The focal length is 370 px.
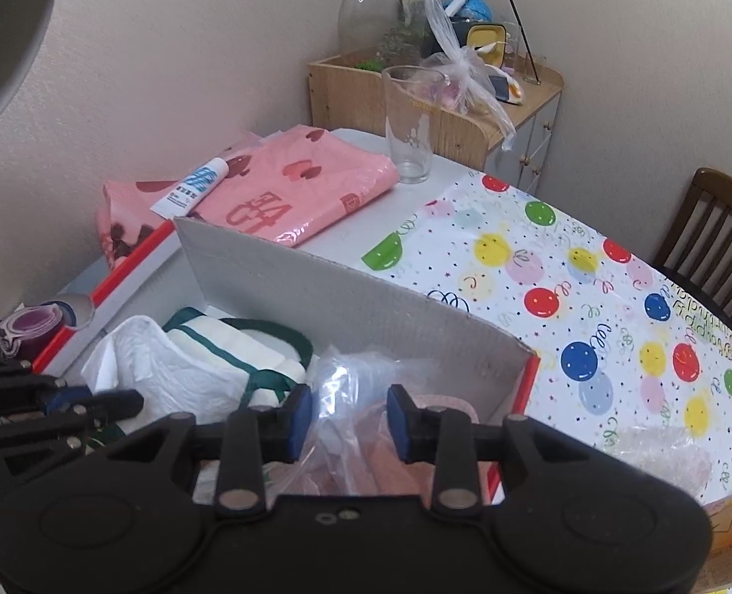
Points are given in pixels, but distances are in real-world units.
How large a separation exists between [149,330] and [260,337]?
119mm

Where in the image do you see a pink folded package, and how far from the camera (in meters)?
[299,190], 0.439 meters

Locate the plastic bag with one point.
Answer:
[359,390]

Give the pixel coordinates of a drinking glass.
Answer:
(411, 126)

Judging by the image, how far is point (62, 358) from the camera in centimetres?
19.5

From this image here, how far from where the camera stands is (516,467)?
0.071 meters

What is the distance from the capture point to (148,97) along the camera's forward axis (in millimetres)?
397

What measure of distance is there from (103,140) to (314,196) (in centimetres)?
30.9

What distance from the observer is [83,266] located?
0.433 m

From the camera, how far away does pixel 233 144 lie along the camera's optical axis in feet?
1.837

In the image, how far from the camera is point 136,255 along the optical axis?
243 mm

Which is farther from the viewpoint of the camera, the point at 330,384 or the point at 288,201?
the point at 288,201

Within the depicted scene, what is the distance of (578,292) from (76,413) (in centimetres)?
43.7

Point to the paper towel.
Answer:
[159,365]

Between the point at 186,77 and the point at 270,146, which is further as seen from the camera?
the point at 270,146

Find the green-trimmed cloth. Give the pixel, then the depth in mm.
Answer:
[259, 350], 263 mm

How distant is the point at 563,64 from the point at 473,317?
38.73 inches

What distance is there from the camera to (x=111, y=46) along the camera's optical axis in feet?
1.006

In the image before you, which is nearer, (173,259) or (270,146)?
(173,259)

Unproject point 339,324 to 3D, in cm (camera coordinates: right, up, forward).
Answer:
(-1.9, -1.9, 26.4)

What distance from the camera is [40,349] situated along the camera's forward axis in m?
0.236

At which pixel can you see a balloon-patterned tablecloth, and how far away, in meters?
(583, 290), 0.357 meters

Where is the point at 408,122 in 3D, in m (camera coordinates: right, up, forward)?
(0.058, 0.230, 0.449)
